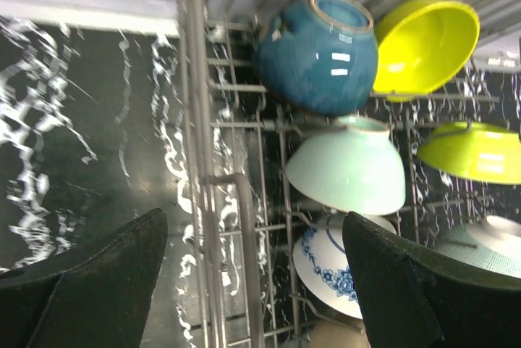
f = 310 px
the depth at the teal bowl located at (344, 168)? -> about 27.1 cm
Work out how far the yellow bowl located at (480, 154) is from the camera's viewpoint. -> about 33.1 cm
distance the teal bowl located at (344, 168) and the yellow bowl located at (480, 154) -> about 17.4 cm
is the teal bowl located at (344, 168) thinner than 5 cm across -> nope
